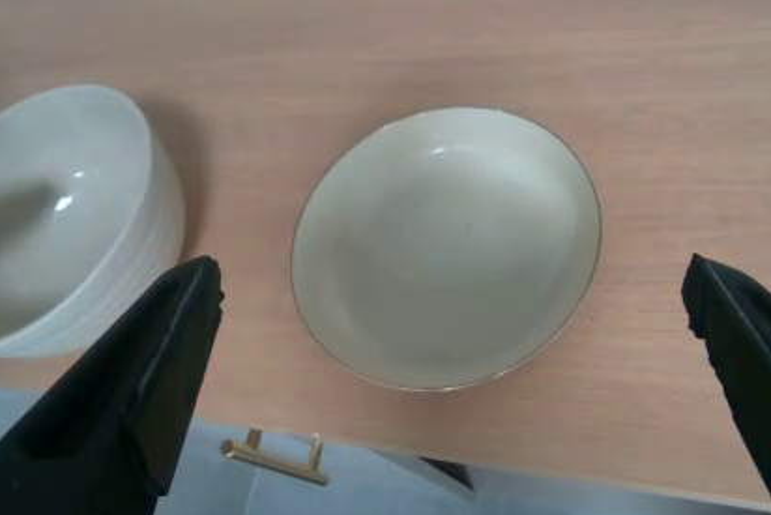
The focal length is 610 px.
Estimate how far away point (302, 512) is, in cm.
105.2
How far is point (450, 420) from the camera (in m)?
0.267
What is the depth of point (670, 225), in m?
0.276
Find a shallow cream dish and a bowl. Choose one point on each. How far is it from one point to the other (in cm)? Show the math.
Shallow cream dish: at (448, 244), depth ≈ 30.8 cm
Bowl: at (29, 225), depth ≈ 36.8 cm
Difference across the image ≈ 25.1 cm
Depth difference = 36.8 - 30.8 = 6.0 cm
Distance = sqrt(difference across the image^2 + depth difference^2) = sqrt(25.1^2 + 6.0^2) = 25.8 cm
